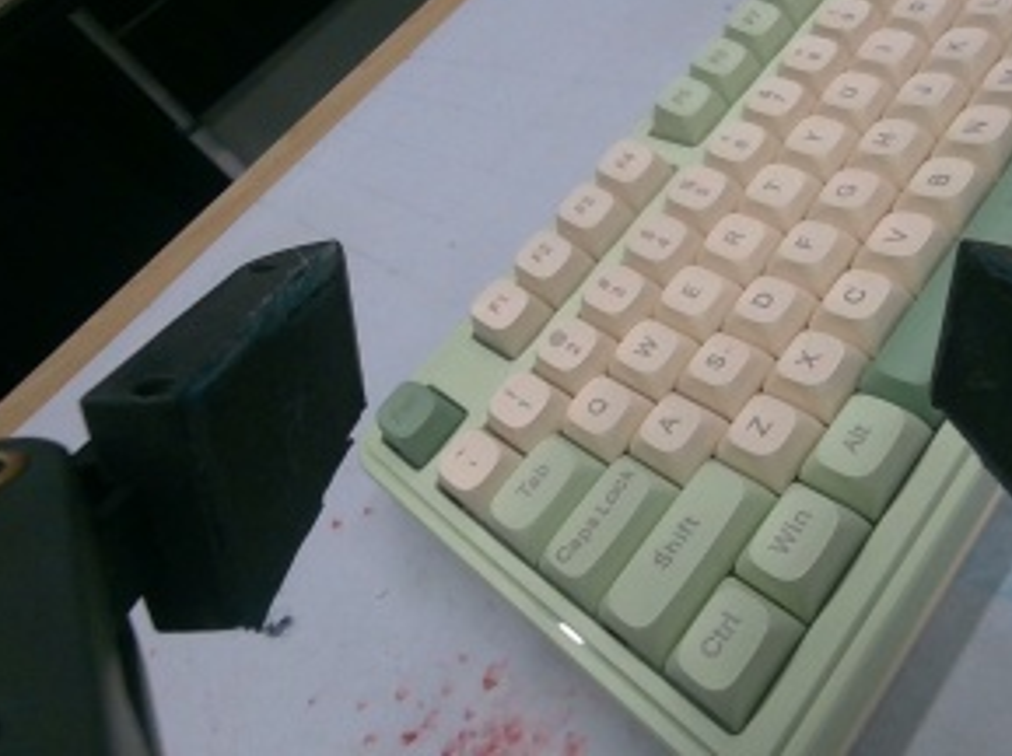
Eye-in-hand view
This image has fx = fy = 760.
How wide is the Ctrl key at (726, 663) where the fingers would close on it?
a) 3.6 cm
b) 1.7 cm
b
